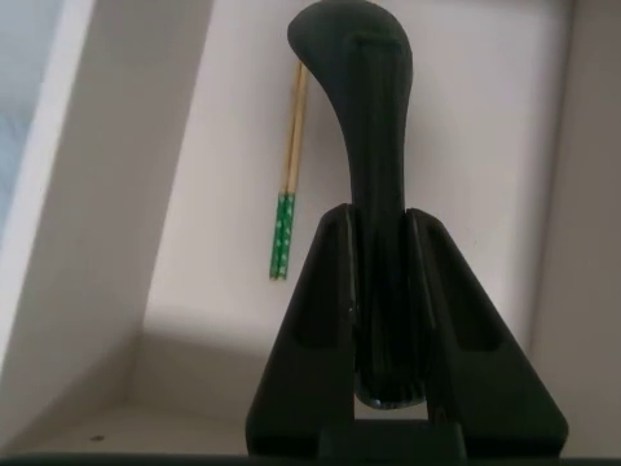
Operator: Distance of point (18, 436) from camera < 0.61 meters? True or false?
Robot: True
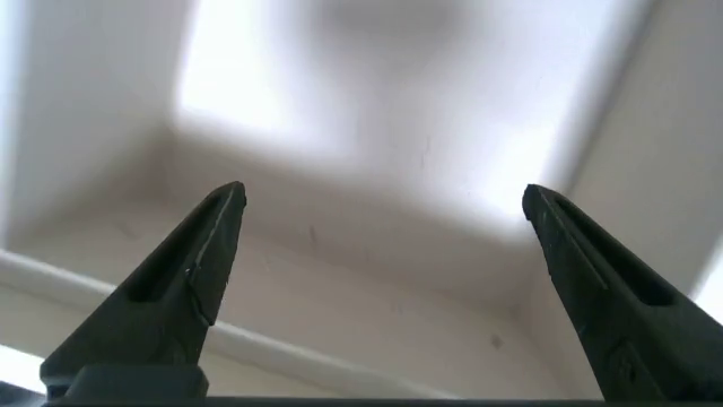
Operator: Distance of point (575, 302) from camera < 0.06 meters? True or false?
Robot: False
